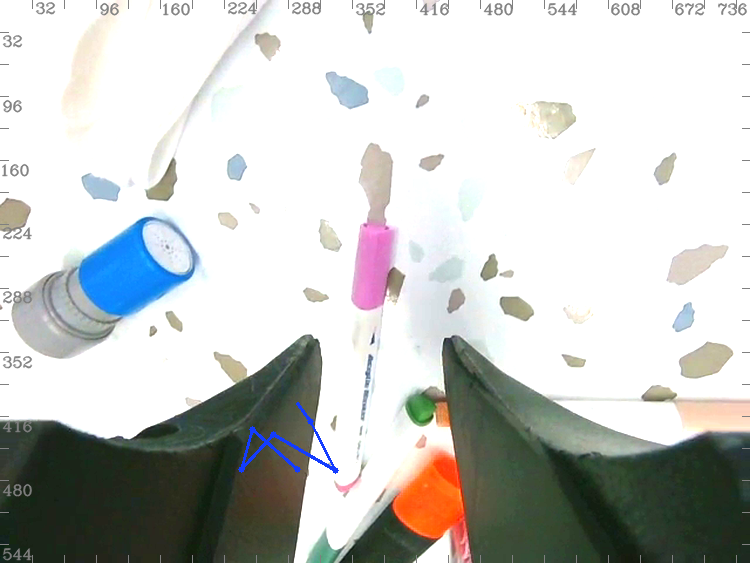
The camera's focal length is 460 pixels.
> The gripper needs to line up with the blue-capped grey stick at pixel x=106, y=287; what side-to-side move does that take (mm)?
left: 98 mm
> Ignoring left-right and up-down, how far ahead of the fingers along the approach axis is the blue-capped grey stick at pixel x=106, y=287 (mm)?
approx. 22 mm
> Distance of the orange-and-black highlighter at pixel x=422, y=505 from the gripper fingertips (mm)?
approx. 90 mm
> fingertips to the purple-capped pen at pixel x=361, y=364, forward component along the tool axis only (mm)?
approx. 13 mm
